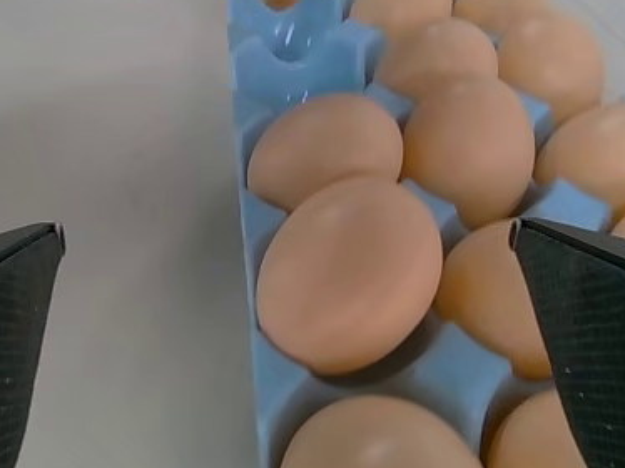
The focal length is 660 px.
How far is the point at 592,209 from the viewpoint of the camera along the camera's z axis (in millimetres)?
197

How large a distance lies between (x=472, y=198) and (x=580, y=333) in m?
0.111

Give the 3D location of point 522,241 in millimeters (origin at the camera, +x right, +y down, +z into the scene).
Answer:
(33, 1, 107)

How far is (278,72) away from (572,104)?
105 mm

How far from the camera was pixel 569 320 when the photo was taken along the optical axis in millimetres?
92

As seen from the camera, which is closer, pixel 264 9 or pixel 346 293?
pixel 346 293

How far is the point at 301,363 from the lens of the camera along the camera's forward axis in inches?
6.18

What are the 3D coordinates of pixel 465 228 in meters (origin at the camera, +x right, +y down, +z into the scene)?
(0.044, -0.002, 0.198)

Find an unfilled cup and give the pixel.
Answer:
(294, 57)

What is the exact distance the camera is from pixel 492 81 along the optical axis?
209 millimetres

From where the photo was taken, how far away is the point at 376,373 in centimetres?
16.3

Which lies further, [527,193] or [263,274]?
[527,193]

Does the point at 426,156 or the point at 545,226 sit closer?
the point at 545,226

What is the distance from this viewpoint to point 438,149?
0.647 ft

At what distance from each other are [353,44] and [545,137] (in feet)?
0.251

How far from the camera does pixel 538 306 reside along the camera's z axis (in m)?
0.102

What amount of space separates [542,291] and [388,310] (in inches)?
2.19

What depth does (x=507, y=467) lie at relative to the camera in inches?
5.80
